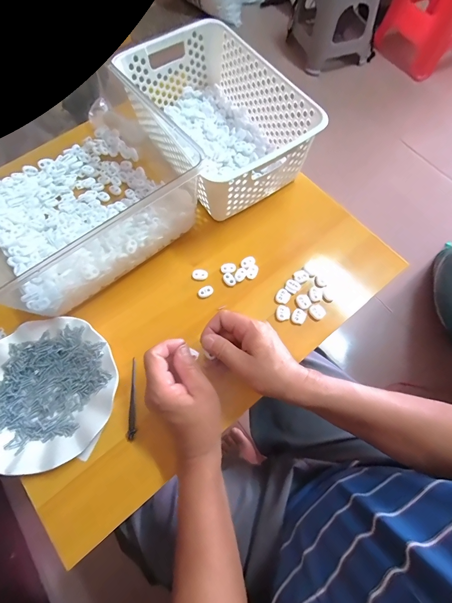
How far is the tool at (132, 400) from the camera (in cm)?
39.8
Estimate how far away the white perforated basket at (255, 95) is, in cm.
49.8
